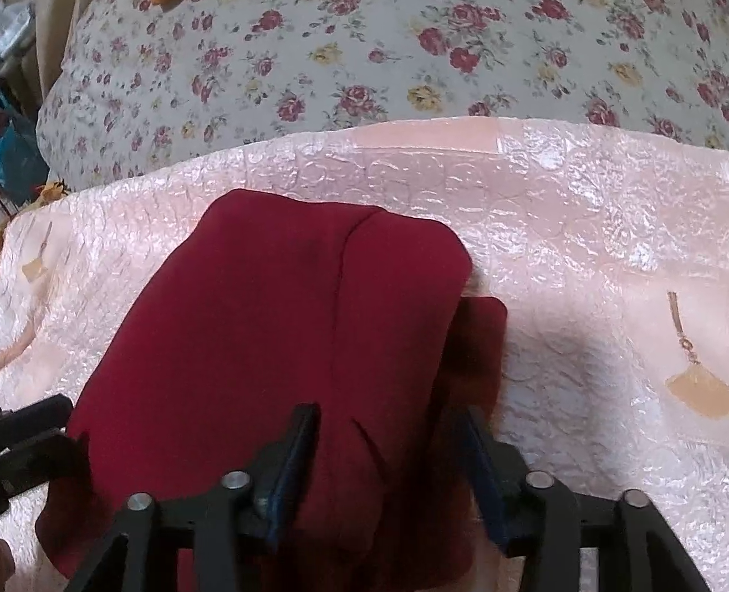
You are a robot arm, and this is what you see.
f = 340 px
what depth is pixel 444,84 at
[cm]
22.9
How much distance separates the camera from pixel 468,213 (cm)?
22.9
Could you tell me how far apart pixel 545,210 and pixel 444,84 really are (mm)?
127
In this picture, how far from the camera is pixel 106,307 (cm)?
29.1
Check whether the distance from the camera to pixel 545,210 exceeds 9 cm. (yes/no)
yes
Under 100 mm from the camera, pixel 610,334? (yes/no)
no
